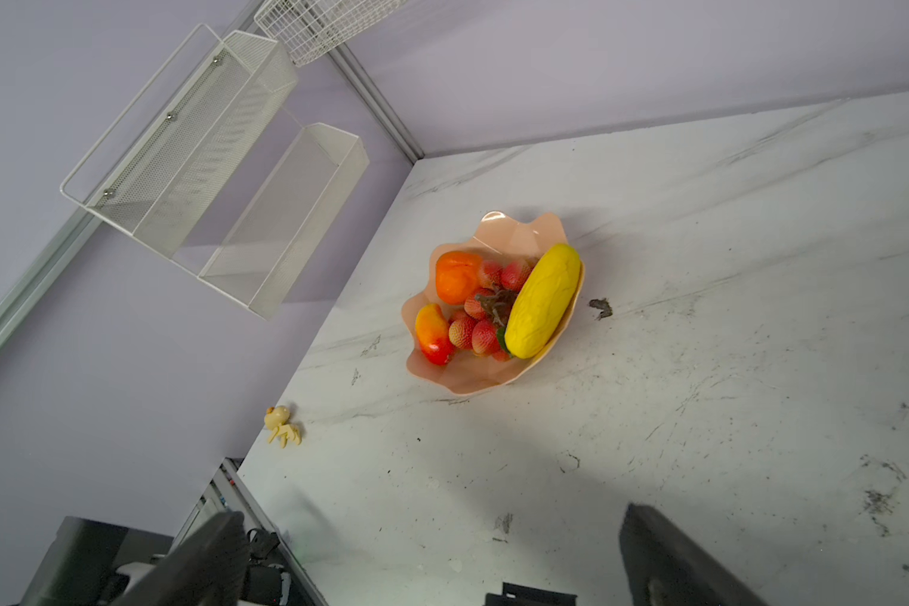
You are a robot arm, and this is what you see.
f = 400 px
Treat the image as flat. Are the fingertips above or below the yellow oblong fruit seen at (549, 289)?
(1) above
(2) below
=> 2
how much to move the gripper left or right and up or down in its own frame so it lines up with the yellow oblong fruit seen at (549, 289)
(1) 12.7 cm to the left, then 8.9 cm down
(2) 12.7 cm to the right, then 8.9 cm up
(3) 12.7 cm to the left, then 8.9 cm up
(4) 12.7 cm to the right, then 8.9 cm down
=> 4
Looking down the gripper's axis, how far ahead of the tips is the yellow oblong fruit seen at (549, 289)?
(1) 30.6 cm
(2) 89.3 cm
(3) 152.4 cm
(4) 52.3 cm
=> 1
